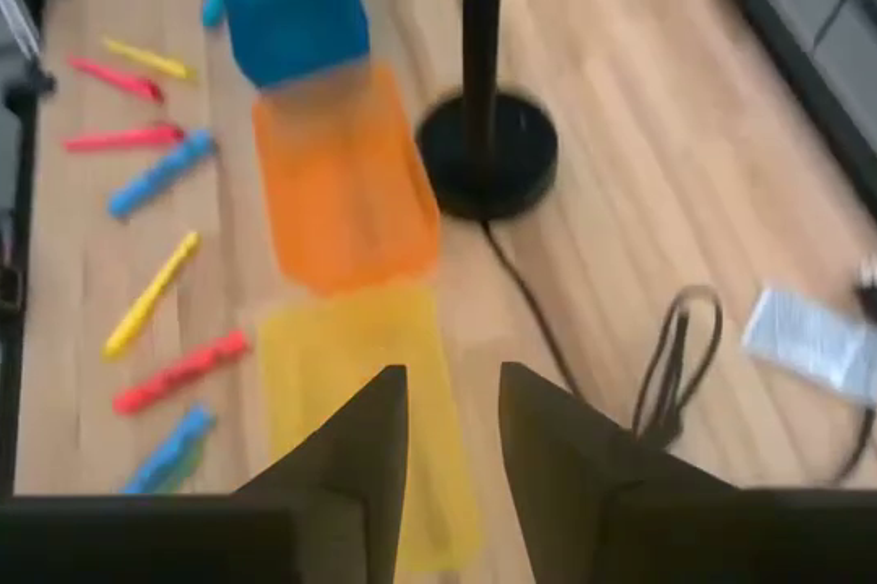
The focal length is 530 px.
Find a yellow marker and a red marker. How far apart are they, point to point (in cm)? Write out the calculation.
Yellow marker: pixel (135, 318), depth ~ 45.8 cm
Red marker: pixel (228, 347), depth ~ 43.0 cm
Difference across the image ~ 9.4 cm
Depth difference = 45.8 - 43.0 = 2.8 cm
Straight-line distance = sqrt(difference across the image**2 + depth difference**2) = sqrt(9.4**2 + 2.8**2) = 9.8 cm
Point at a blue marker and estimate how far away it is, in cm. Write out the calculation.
Location: (195, 146)
Edges: (112, 213), (210, 135)
Size in the image = sqrt((210 - 112)**2 + (213 - 135)**2) = 125 px
Real size ~ 11.9 cm
Distance = focal length * real size / size in the image = 530 * 11.9 / 125 = 50.5 cm
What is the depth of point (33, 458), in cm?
43.4
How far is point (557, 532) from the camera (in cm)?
7.7
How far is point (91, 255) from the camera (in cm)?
49.8
